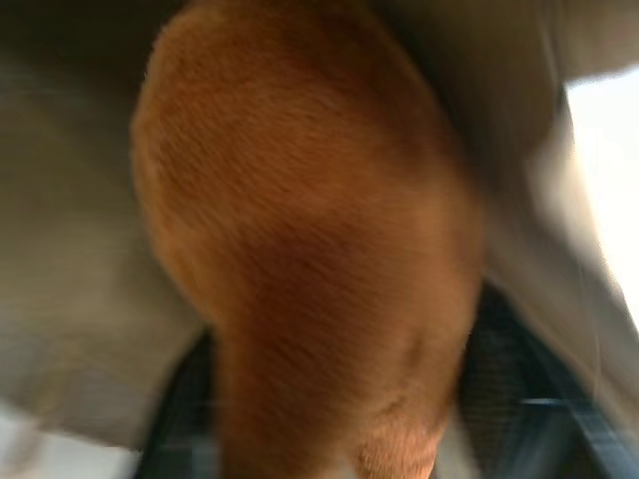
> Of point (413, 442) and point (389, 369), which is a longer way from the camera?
point (413, 442)
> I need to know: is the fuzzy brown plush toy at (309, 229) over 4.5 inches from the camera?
no
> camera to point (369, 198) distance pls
approximately 2.3 inches
